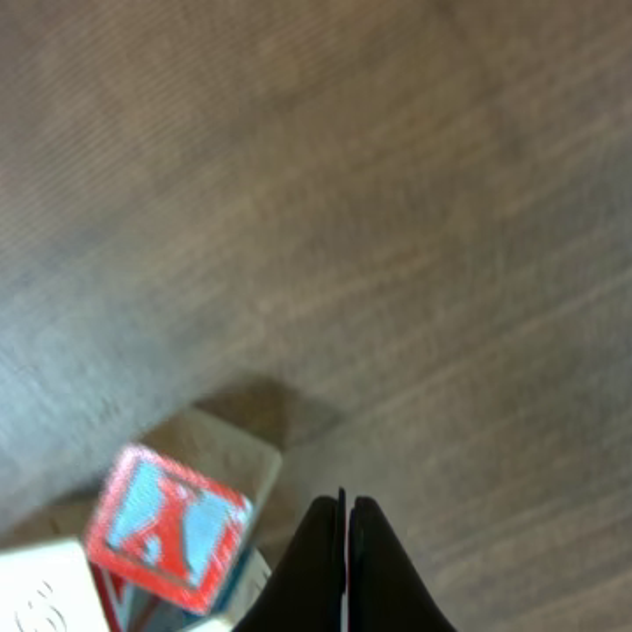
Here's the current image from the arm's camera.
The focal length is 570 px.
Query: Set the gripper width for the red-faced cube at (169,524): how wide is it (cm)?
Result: 3
